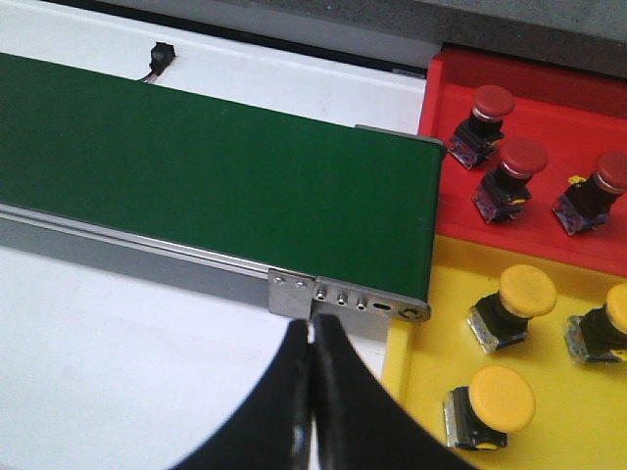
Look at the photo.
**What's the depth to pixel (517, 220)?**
It's roughly 0.448 m from the lens.

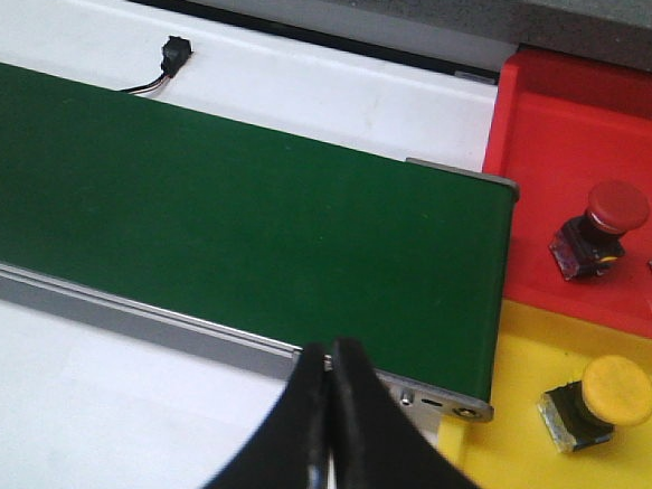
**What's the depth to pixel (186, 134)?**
It's roughly 0.380 m from the lens.

